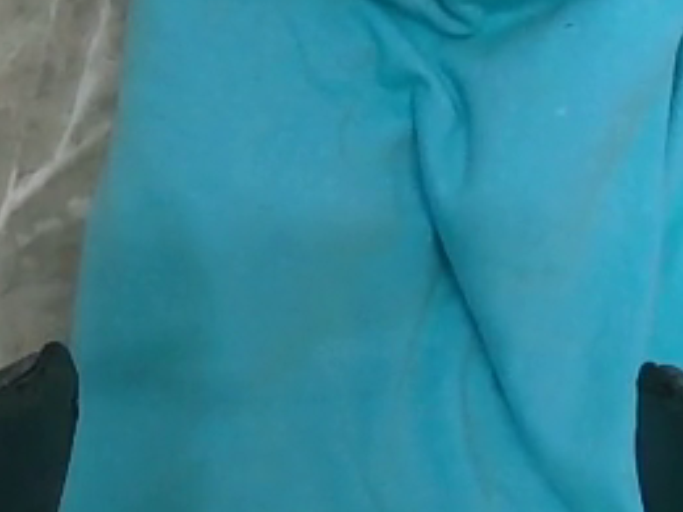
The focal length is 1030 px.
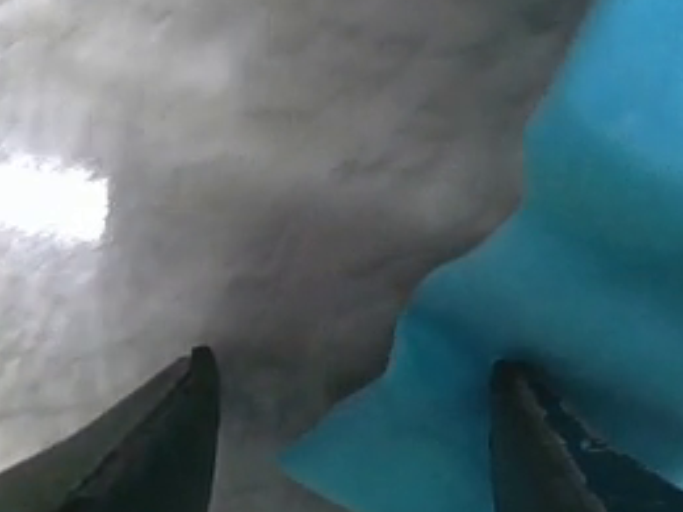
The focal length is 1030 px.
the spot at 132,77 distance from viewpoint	13.8 cm.
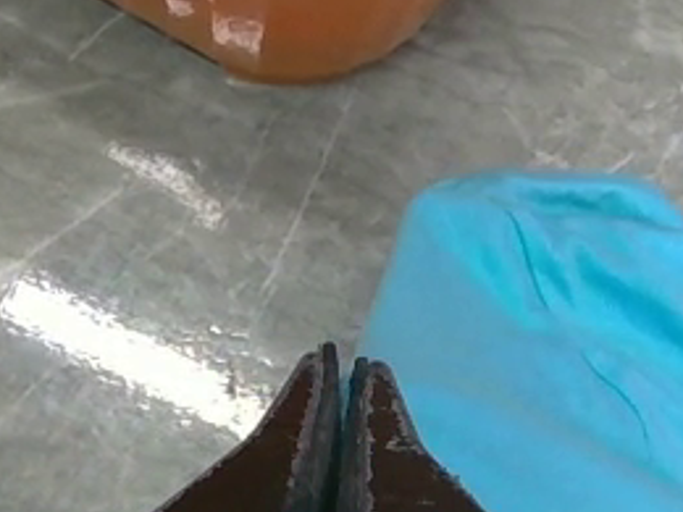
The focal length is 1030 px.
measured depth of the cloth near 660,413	31.5 cm.
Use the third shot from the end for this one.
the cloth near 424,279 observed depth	27.0 cm.
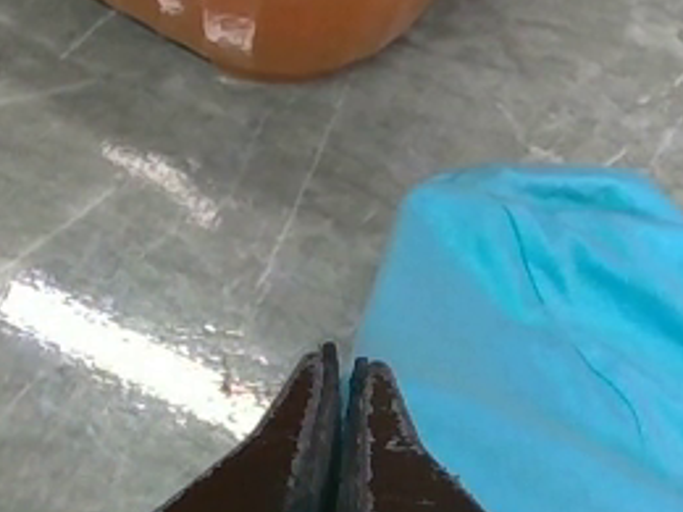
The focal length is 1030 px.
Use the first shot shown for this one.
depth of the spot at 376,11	25.4 cm.
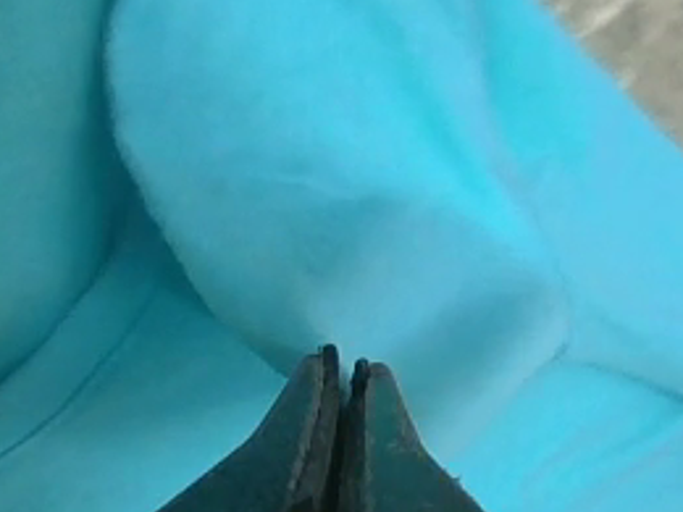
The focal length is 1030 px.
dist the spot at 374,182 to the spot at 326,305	3.4 cm.
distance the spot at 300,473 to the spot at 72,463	14.7 cm.
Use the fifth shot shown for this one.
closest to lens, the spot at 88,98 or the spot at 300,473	The spot at 300,473.
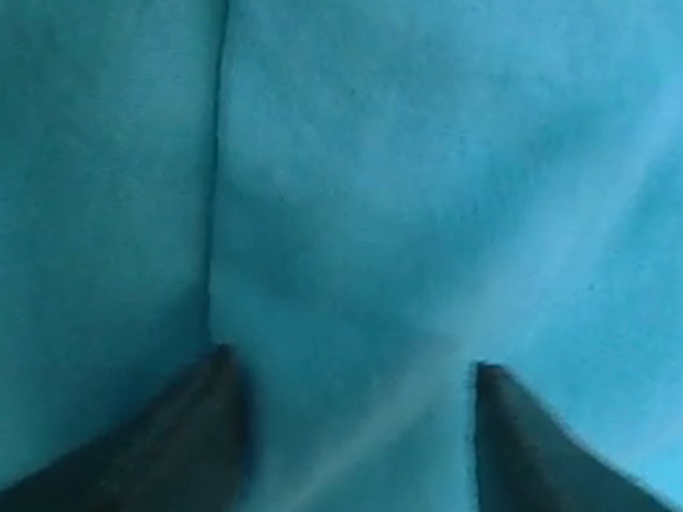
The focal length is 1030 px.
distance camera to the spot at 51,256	14.4 cm.
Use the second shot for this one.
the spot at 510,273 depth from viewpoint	13.9 cm.
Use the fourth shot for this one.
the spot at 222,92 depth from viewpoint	37.1 cm.
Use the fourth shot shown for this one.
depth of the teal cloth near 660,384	31.8 cm.
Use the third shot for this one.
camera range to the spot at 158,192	35.9 cm.
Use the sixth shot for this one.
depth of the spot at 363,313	16.5 cm.
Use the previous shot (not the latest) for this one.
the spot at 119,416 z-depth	23.8 cm.
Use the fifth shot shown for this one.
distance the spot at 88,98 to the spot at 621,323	20.1 cm.
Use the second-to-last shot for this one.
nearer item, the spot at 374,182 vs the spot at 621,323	The spot at 374,182.
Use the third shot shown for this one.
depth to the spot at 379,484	9.6 cm.
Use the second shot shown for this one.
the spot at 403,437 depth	15.2 cm.
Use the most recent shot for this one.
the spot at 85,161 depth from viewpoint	14.2 cm.
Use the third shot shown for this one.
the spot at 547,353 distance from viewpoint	31.1 cm.
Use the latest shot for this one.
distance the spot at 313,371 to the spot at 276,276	1.7 cm.
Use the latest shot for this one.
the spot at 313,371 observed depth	16.5 cm.
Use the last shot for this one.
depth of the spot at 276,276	15.9 cm.
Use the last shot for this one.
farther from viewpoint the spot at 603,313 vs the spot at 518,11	The spot at 603,313.
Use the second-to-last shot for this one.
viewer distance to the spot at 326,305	23.3 cm.
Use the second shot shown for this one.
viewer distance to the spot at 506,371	13.9 cm.
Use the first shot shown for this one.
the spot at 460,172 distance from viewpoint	26.3 cm.
